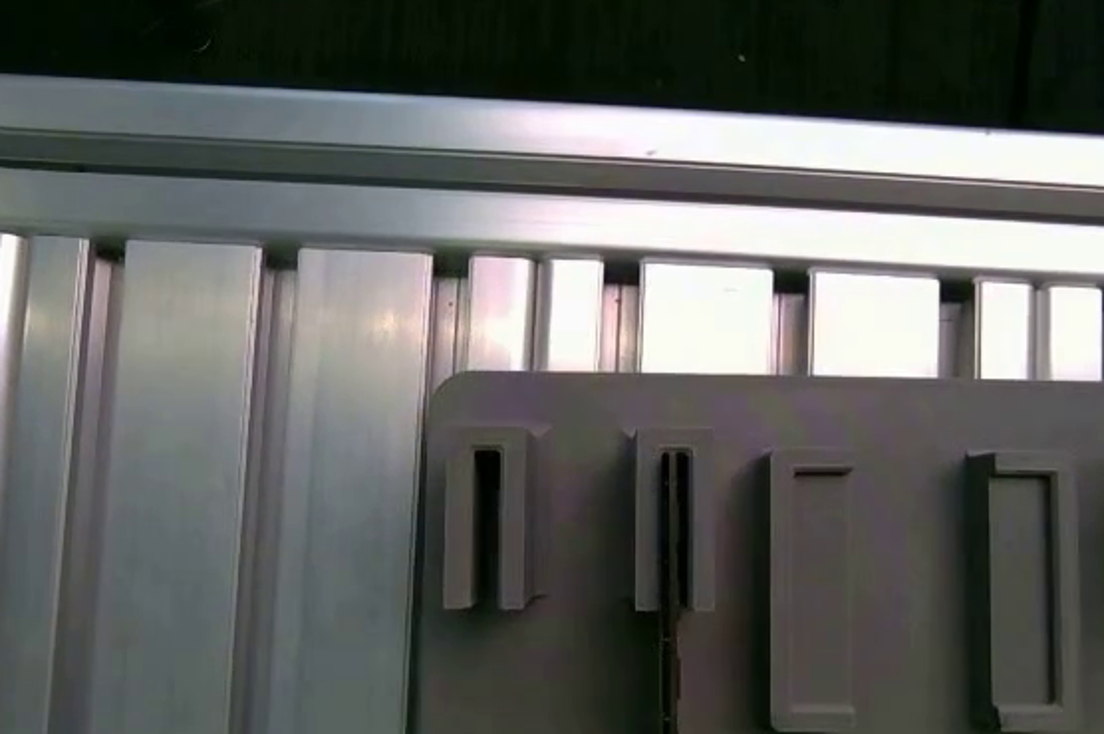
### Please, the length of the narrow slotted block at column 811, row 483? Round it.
Estimated 6 centimetres.

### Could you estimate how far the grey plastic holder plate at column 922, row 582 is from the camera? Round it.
It's roughly 17 centimetres from the lens.

